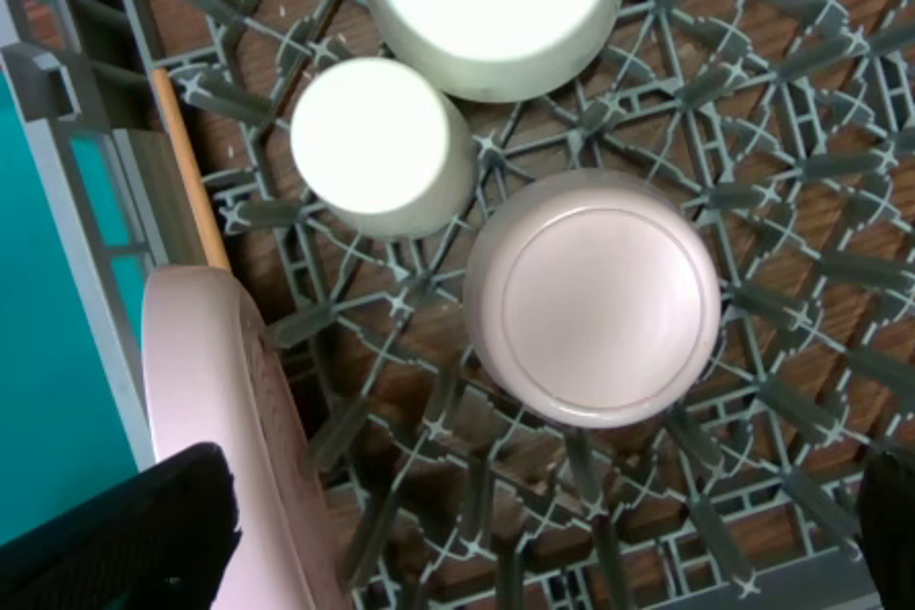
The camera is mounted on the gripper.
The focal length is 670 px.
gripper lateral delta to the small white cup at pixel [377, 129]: 62 millimetres left
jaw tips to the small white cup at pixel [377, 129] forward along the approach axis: 161 millimetres
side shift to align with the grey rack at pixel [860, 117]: 162 millimetres right
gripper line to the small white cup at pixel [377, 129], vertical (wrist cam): 7 millimetres up
